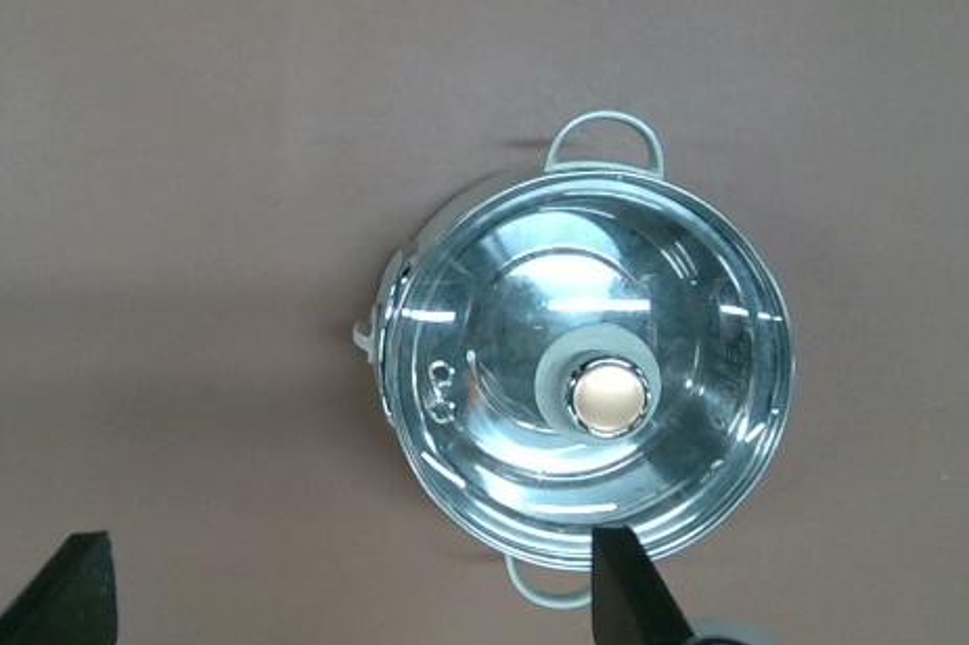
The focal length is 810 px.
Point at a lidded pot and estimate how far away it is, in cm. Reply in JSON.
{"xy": [593, 371], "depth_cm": 42.9}
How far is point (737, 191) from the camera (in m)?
0.599
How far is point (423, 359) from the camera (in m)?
0.504
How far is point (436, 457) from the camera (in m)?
0.492
